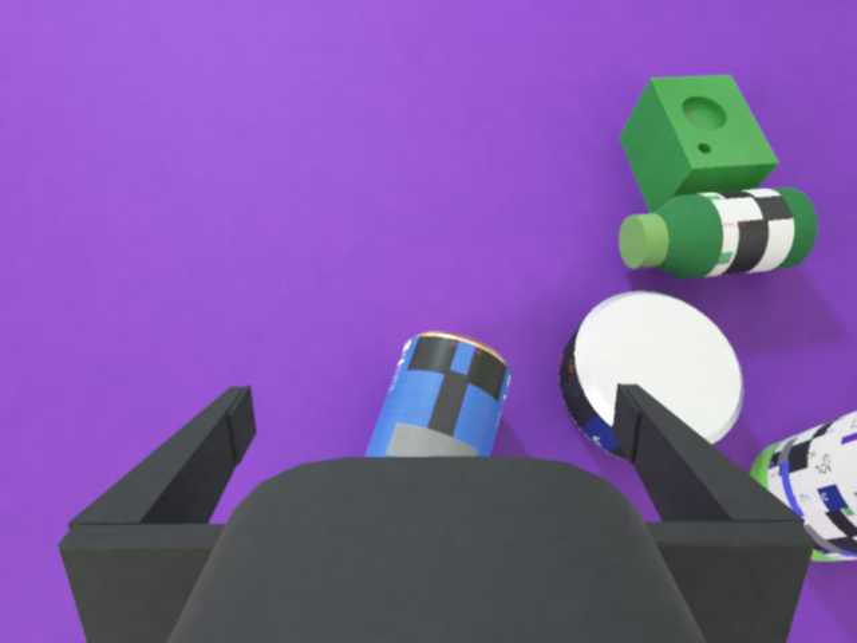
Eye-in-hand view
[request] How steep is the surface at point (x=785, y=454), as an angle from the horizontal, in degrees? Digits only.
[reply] 89
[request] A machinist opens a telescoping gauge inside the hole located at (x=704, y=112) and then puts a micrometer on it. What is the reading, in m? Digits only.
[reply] 0.027
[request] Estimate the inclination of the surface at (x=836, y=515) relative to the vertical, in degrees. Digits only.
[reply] 0
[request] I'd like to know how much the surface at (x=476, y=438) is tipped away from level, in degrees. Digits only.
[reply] 40
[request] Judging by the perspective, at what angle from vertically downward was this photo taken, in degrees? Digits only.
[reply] 27
